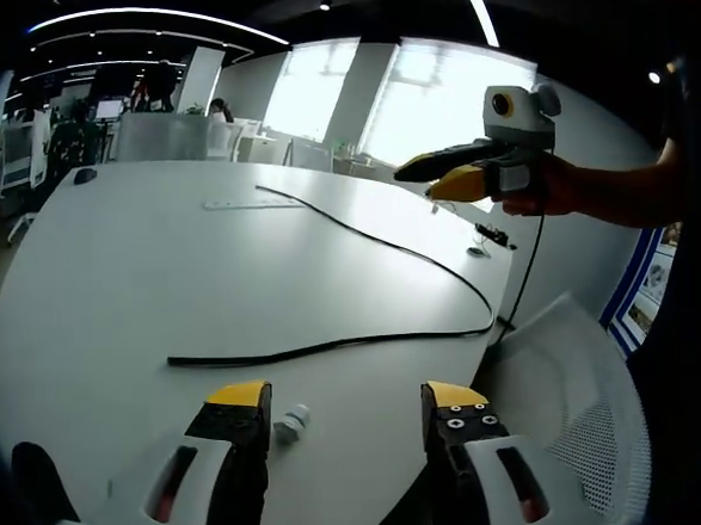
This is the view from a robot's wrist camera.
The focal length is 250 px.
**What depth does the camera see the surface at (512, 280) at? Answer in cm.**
It's about 205.1 centimetres away.

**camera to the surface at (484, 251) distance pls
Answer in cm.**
109.1 centimetres from the camera.

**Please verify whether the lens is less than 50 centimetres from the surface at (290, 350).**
yep

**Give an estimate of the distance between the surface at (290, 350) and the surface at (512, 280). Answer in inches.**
I'd say 95.4 inches.

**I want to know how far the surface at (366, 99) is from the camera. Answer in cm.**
About 281.6 centimetres.

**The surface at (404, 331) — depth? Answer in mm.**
Looks like 344 millimetres.

